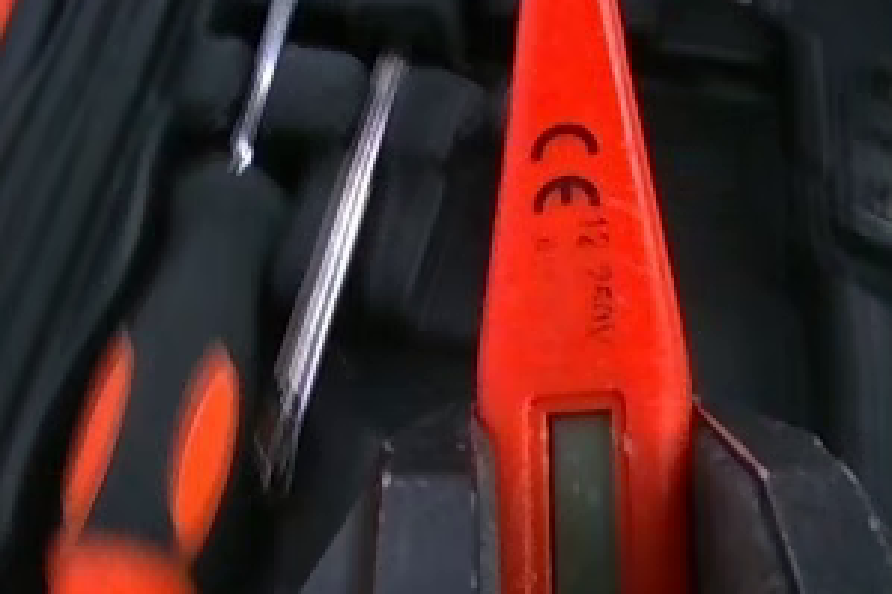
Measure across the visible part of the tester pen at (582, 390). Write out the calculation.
True size ≈ 1.7 cm
Opposite edges: (475, 395), (689, 387)
Size in the image = √((689 − 475)² + (395 − 387)²) = 214 px
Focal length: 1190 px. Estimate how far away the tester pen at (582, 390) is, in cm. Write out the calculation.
Depth = focal length × true size / size in the image = 1190 × 1.7 / 214 = 9.5 cm
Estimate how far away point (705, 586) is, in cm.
8.7
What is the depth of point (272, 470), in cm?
18.0
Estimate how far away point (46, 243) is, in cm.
18.8
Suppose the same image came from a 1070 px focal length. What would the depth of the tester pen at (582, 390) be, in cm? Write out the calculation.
Depth = focal length × true size / size in the image = 1070 × 1.7 / 214 = 8.5 cm
